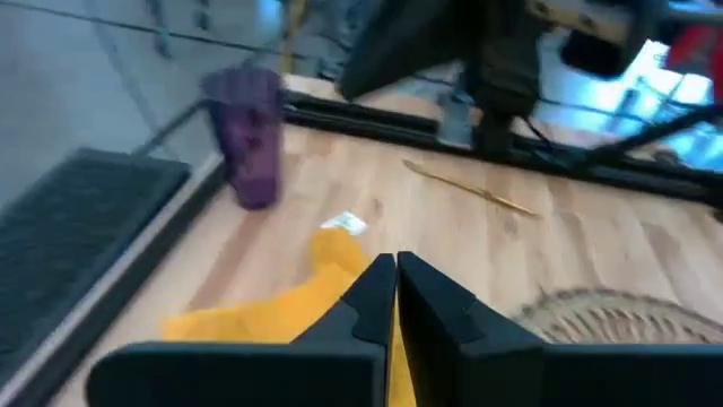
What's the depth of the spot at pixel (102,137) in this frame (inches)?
69.6in
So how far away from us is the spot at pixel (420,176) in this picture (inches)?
21.5in
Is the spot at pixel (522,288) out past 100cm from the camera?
no
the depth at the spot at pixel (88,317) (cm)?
33.0cm
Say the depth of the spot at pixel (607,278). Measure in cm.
43.5cm
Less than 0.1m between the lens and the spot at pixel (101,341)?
no
